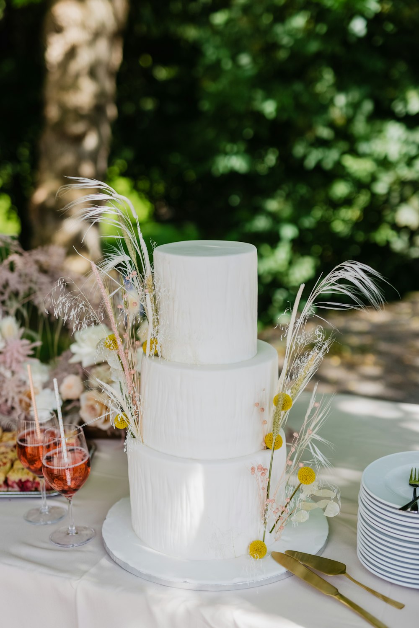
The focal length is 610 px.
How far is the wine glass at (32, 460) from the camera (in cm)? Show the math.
Edge pixels: (35, 420), (44, 524)
Real size parallel to the image plane ≈ 24.8 cm
Apparent size = sqrt((44 - 35)^2 + (524 - 420)^2) = 104 px
Depth = focal length * real size / apparent size = 610 * 24.8 / 104 = 145.5 cm
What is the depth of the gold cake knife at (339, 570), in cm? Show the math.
Edge pixels: (285, 550), (404, 605)
Real size parallel to the image plane ≈ 26.6 cm
Apparent size = sqrt((404 - 285)^2 + (605 - 550)^2) = 131 px
Depth = focal length * real size / apparent size = 610 * 26.6 / 131 = 123.9 cm
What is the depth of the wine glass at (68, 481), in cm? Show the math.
Edge pixels: (65, 426), (73, 547)
Real size parallel to the image plane ≈ 26.8 cm
Apparent size = sqrt((73 - 65)^2 + (547 - 426)^2) = 121 px
Depth = focal length * real size / apparent size = 610 * 26.8 / 121 = 135.1 cm
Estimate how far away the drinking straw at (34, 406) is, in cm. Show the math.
Edge pixels: (28, 364), (39, 439)
Real size parallel to the image plane ≈ 17.9 cm
Apparent size = sqrt((39 - 28)^2 + (439 - 364)^2) = 76 px
Depth = focal length * real size / apparent size = 610 * 17.9 / 76 = 143.7 cm
